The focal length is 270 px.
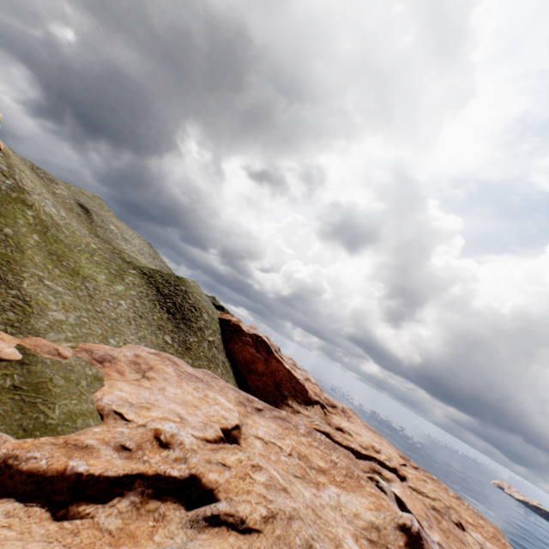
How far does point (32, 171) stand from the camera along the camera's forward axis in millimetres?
59906

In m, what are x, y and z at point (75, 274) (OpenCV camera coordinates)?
(-23.69, 0.05, 32.75)

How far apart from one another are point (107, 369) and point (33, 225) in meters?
23.2

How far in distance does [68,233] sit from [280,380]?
4260cm

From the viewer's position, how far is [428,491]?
42688 millimetres

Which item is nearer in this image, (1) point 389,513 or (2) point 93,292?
(1) point 389,513

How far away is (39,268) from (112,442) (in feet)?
69.4

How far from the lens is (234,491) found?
56.3 feet

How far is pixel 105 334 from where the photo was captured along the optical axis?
2847 cm

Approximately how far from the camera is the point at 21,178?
4038cm

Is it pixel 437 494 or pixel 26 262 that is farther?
pixel 437 494

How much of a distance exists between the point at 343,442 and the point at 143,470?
39619mm

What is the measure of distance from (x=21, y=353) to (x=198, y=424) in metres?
14.1

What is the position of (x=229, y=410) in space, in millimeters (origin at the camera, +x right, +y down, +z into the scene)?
(-4840, 14612, 29500)

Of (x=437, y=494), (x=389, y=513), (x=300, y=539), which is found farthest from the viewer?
(x=437, y=494)

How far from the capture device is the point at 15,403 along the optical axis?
1630 centimetres

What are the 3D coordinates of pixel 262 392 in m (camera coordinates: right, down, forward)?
(-2.20, 20.84, 48.50)

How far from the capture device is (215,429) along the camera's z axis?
80.7 feet

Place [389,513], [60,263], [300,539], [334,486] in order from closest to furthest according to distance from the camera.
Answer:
[300,539], [389,513], [334,486], [60,263]

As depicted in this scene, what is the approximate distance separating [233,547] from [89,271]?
34.5m

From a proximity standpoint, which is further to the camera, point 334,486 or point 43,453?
point 334,486

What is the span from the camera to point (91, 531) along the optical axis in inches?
500

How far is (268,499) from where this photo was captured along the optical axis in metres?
17.4
